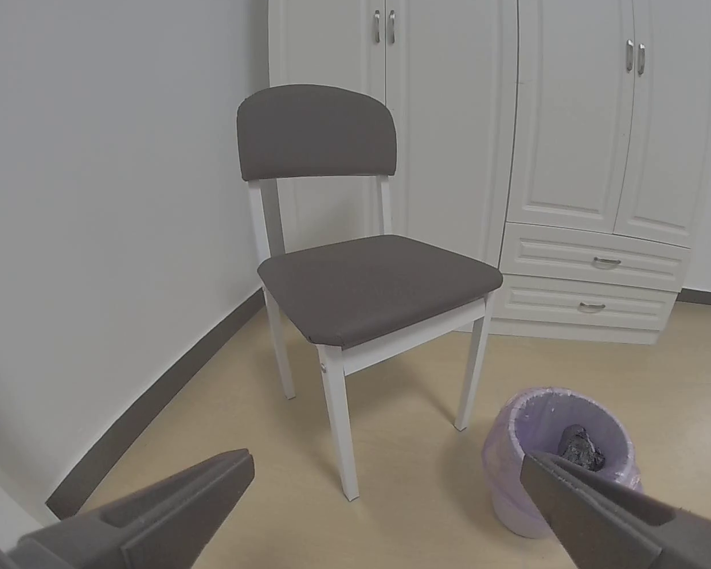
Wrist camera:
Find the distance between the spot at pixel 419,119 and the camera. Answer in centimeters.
Roughly 84.7 centimeters.
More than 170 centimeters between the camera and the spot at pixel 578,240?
no
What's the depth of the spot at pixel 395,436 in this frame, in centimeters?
Depth: 69.0 centimeters.
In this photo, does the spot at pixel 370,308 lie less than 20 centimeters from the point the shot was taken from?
no
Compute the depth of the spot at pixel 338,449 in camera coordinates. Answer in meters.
0.466 meters or so.
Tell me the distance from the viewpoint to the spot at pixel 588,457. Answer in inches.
The depth is 15.2 inches.
